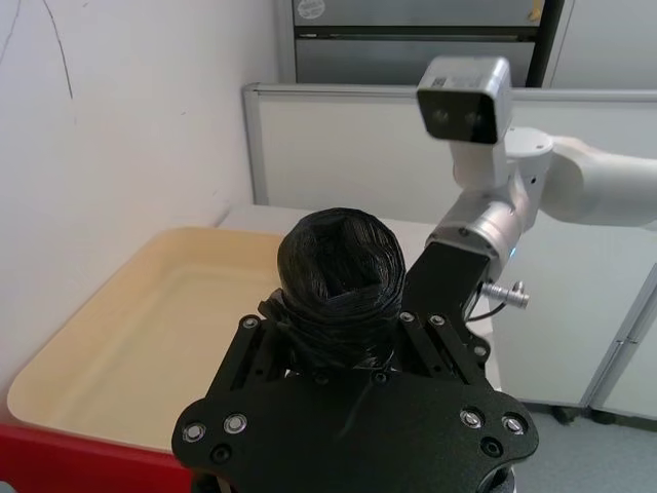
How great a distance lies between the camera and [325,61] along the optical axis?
122.6 centimetres

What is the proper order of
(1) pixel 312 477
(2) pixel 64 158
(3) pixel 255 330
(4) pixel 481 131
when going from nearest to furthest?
(1) pixel 312 477, (3) pixel 255 330, (4) pixel 481 131, (2) pixel 64 158

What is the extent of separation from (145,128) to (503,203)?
1.642 feet

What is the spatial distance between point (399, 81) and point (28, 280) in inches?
43.32

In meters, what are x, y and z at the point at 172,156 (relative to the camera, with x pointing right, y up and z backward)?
(-0.252, 0.149, -0.656)

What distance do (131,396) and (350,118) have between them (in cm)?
67.7

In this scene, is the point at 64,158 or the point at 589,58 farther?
the point at 589,58

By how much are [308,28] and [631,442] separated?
1.700 metres

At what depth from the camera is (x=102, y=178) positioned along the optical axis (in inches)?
20.24

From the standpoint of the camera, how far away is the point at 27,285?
0.434 metres

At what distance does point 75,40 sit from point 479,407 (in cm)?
52.5

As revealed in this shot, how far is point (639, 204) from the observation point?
0.339 metres

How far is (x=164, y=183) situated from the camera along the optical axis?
2.124ft

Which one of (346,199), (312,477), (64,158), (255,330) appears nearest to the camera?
(312,477)

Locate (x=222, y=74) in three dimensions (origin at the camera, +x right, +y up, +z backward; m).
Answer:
(-0.203, 0.335, -0.777)

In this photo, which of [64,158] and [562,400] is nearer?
[64,158]

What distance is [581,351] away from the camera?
118.3 centimetres

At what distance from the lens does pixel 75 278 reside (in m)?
0.504

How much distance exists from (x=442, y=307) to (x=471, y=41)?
115.2 cm

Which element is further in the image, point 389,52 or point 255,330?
point 389,52

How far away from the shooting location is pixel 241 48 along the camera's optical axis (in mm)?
853

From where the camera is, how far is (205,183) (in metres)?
0.779

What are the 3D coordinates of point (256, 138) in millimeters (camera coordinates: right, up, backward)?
(-165, 254, -936)
